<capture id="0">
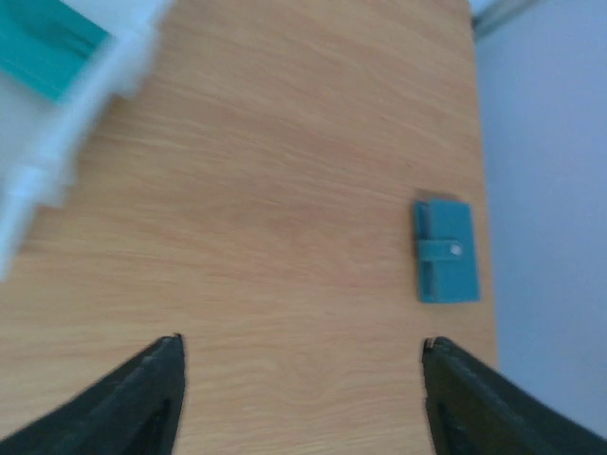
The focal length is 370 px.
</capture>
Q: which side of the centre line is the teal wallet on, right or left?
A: right
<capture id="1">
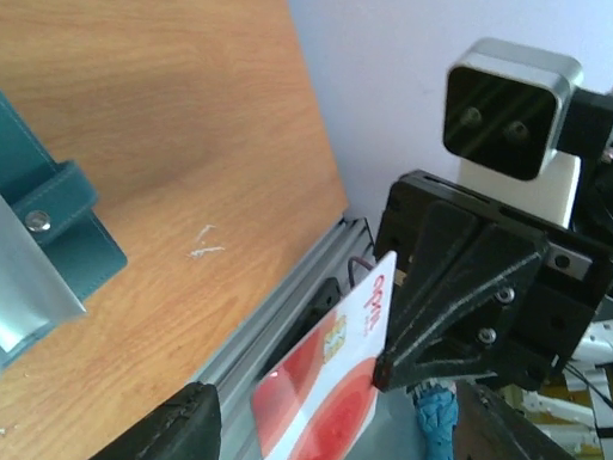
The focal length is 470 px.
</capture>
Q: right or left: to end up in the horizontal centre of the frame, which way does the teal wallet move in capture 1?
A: right
